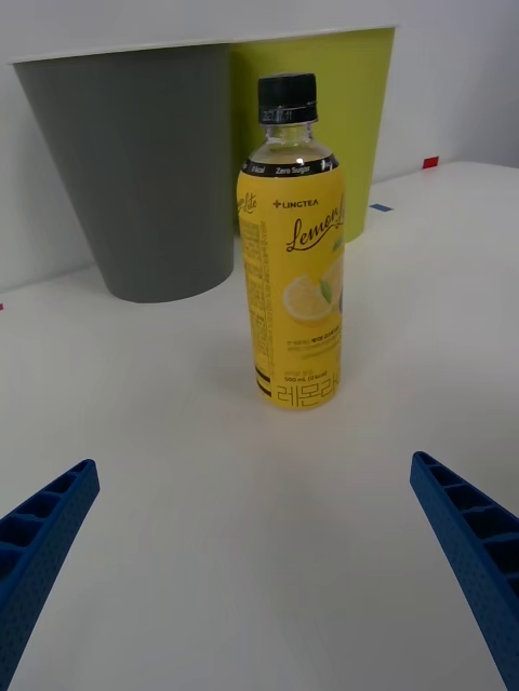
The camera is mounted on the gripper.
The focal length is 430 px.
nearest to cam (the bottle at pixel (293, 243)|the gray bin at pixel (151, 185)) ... the bottle
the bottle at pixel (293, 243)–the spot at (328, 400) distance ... 12.6 centimetres
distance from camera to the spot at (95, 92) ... 33.0 centimetres
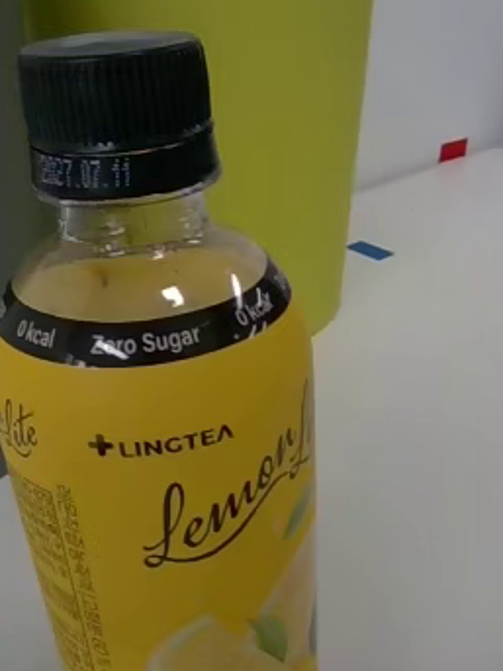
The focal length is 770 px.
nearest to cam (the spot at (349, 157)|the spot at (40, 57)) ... the spot at (40, 57)
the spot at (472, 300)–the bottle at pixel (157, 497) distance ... 42.2 centimetres
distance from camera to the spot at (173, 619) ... 14.3 centimetres
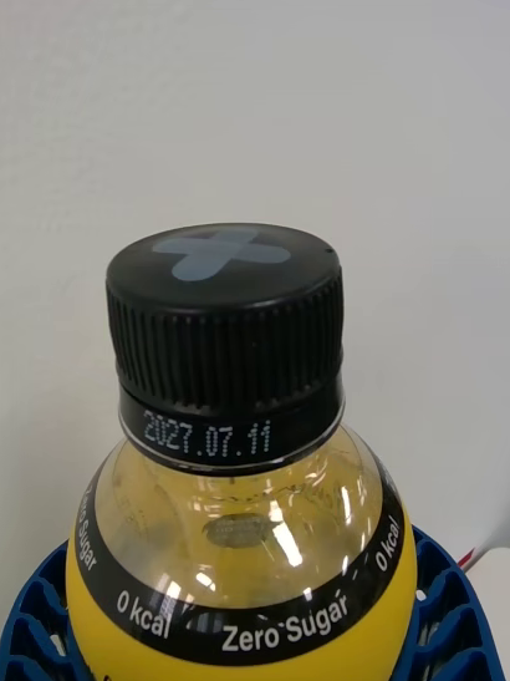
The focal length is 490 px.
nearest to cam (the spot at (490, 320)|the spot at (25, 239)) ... the spot at (25, 239)
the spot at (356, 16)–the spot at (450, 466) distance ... 31.3 centimetres
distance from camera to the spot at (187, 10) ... 13.4 centimetres
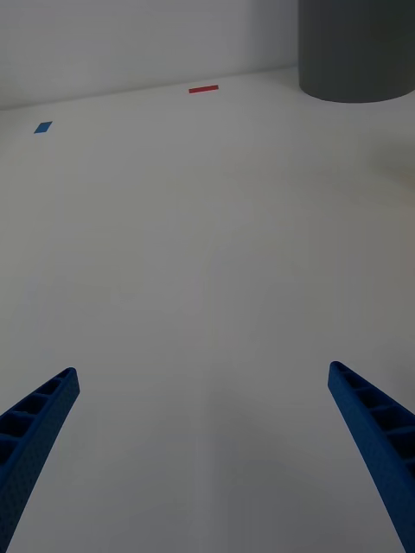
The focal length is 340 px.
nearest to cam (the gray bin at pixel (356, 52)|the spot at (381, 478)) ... the spot at (381, 478)
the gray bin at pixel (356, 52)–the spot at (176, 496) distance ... 46.3 centimetres
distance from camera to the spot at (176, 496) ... 15.8 centimetres
